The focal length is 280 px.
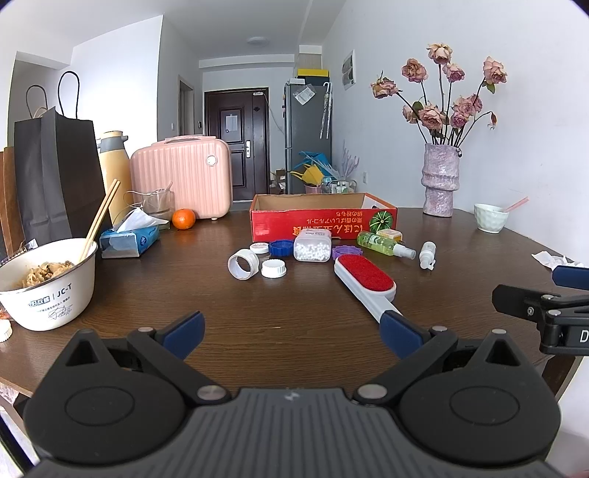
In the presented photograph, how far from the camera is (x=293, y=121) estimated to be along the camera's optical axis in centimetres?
308.9

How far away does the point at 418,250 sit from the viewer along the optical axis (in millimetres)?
538

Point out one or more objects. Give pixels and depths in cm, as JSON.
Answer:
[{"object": "table", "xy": [258, 331], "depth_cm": 30.4}]

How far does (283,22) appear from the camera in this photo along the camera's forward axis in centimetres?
265.7

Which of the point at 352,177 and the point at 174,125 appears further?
the point at 174,125

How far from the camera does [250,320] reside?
12.84 inches

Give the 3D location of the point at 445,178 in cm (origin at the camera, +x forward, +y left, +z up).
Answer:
(77.0, -48.9, 21.3)

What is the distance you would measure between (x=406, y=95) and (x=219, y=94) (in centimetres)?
408.1

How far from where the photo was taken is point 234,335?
295mm

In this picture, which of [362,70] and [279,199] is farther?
[362,70]

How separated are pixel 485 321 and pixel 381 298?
15.2 cm

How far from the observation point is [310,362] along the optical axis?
25.4 cm

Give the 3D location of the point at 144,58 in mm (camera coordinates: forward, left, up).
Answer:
(2188, 1641, 2070)

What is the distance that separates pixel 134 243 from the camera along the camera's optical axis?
50.3 cm

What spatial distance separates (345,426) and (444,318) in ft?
1.061

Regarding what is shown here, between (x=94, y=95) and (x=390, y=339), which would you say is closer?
(x=390, y=339)

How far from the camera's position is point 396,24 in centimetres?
121.0

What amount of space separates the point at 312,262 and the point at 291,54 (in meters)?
4.750
